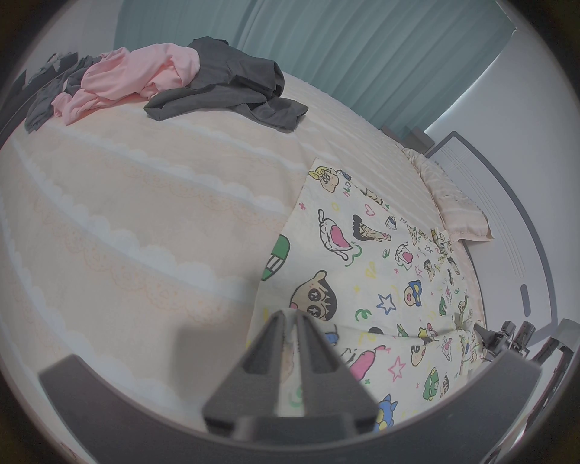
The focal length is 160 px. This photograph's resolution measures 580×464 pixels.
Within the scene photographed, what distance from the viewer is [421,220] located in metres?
0.34

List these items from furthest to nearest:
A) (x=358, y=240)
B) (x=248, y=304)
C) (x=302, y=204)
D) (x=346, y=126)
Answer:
(x=346, y=126) > (x=358, y=240) > (x=302, y=204) > (x=248, y=304)

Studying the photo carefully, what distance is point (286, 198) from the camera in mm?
153

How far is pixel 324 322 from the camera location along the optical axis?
0.343ft

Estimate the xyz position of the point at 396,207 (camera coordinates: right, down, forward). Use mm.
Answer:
(221, -51, 282)

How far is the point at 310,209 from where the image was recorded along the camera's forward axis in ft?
0.50

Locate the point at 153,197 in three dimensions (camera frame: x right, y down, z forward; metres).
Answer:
(-0.107, -0.027, 0.098)

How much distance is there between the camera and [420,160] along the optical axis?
2.287 feet

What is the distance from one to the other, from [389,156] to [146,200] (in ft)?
2.39

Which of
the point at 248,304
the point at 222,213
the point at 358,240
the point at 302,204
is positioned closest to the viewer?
the point at 248,304

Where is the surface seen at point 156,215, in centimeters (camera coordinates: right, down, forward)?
(-9.8, -1.2, 9.3)

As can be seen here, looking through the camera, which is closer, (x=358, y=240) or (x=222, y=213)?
(x=222, y=213)

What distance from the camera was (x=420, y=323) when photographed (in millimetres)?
156

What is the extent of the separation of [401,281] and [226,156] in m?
0.26

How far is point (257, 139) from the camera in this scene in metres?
0.19

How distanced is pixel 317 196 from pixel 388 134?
1554 mm

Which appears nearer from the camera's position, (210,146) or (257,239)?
(257,239)

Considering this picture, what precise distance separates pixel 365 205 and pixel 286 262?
16.8 centimetres

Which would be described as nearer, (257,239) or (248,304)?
(248,304)

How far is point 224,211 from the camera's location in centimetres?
11.9

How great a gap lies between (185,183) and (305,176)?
131mm

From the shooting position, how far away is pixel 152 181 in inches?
4.03

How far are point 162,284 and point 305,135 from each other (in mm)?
288
